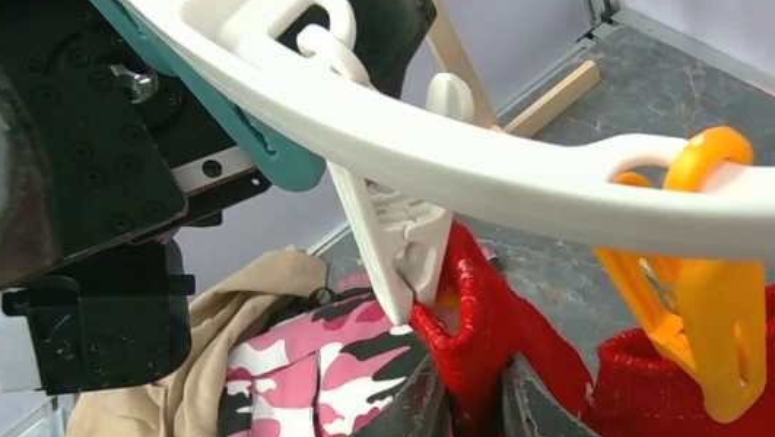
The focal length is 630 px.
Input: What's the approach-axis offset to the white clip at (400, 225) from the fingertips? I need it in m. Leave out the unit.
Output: 0.010
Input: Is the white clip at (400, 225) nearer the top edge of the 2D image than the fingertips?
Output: yes
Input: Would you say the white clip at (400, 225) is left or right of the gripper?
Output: left
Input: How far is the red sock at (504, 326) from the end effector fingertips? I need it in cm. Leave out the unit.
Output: 2.0
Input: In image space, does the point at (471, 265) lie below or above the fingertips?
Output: above
